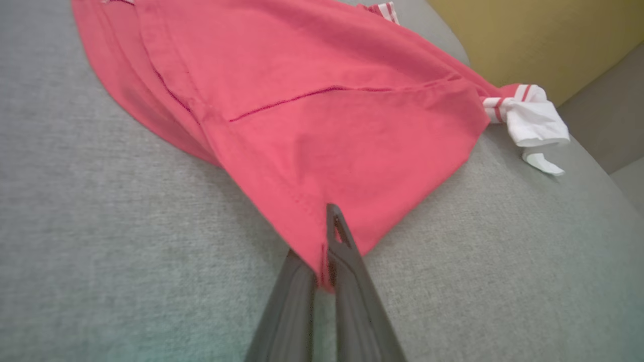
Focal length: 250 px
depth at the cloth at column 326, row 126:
13 centimetres
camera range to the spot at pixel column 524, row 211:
18 centimetres
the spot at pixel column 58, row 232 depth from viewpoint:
7 centimetres
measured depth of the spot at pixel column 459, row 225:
15 centimetres
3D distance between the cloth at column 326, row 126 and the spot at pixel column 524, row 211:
17 centimetres
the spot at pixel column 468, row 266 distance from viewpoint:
13 centimetres
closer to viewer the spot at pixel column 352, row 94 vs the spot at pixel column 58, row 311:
The spot at pixel column 58, row 311
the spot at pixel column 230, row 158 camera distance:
10 centimetres
